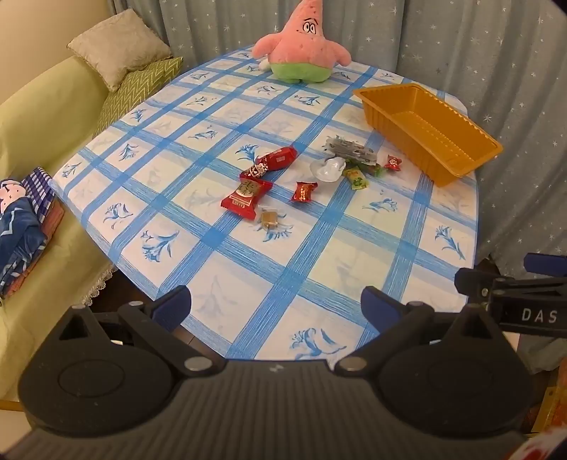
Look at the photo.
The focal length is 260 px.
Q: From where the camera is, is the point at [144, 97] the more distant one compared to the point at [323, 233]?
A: Yes
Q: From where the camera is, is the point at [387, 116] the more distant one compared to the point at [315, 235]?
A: Yes
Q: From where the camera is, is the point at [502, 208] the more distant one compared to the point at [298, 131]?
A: Yes
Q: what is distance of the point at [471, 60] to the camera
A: The depth is 0.532 m.
